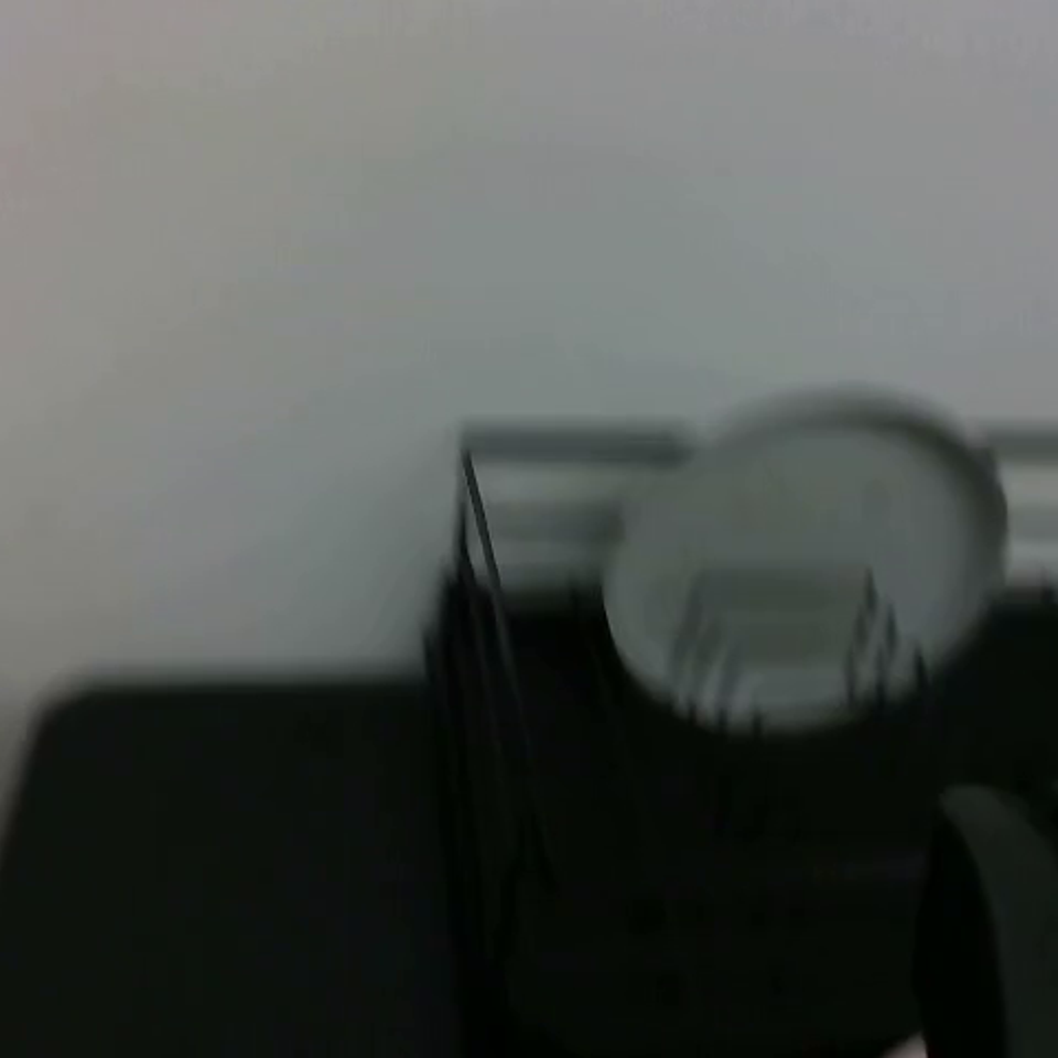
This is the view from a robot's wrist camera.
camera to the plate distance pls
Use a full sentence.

The plate is at a depth of 65.3cm.

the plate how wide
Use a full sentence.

For the plate, the width is 19.6cm.

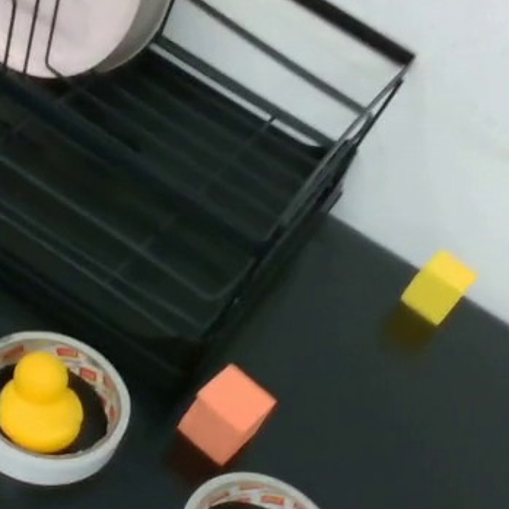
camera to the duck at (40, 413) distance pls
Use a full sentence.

The duck at (40, 413) is at a depth of 49.7cm.

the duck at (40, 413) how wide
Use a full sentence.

For the duck at (40, 413), the width is 4.8cm.

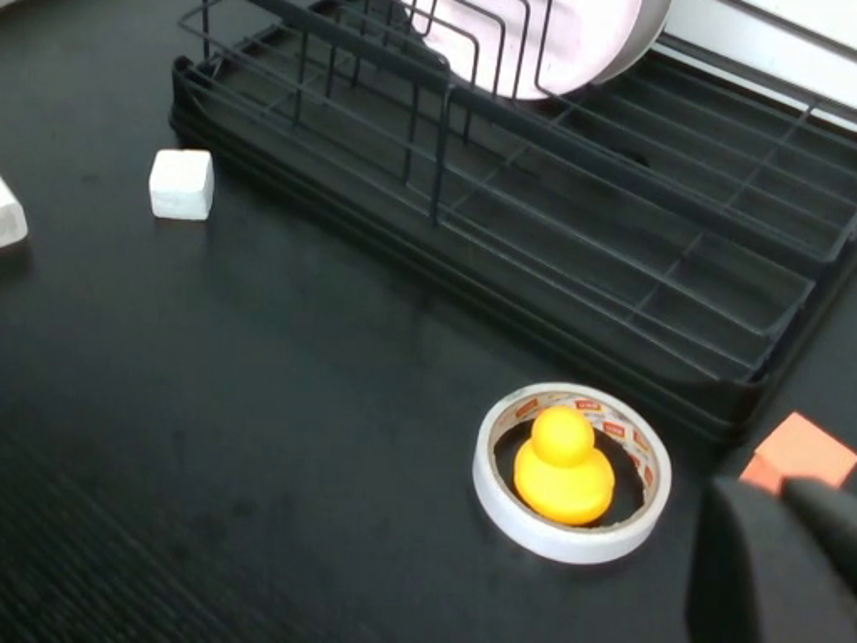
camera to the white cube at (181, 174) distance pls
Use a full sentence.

The white cube at (181, 174) is at a depth of 62.8cm.

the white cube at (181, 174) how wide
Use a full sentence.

For the white cube at (181, 174), the width is 3.9cm.

